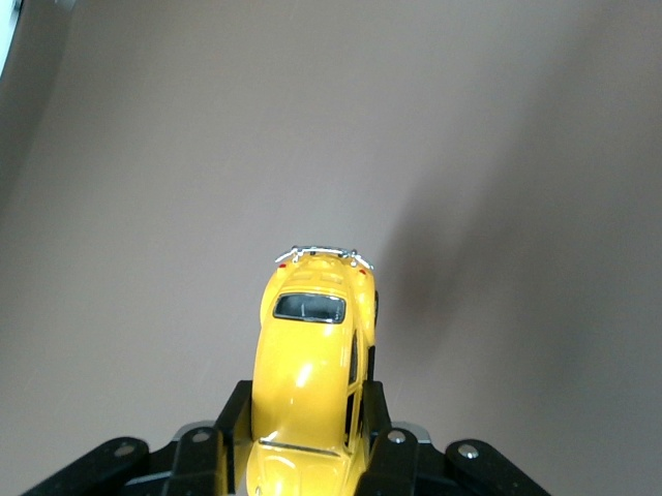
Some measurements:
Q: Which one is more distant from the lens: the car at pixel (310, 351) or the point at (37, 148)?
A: The point at (37, 148).
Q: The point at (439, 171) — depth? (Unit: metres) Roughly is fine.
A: 0.34 m.
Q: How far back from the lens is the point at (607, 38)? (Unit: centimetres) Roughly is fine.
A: 31 cm.
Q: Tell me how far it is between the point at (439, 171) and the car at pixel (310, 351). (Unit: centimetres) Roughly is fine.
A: 24 cm.
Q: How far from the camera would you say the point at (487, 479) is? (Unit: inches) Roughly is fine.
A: 4 in.
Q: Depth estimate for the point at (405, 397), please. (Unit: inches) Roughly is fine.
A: 14 in.
